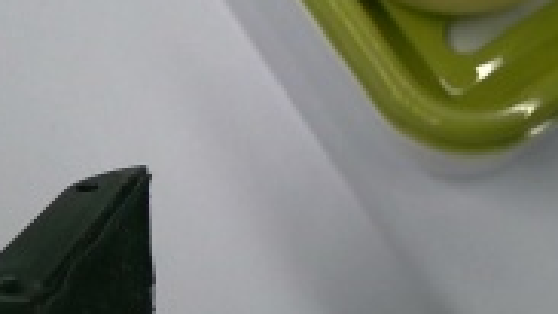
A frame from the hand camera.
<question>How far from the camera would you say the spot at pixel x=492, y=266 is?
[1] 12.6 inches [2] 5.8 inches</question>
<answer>2</answer>
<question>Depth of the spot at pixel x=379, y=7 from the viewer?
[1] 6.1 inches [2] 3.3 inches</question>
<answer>1</answer>
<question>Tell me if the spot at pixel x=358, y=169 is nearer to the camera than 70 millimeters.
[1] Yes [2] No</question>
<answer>2</answer>
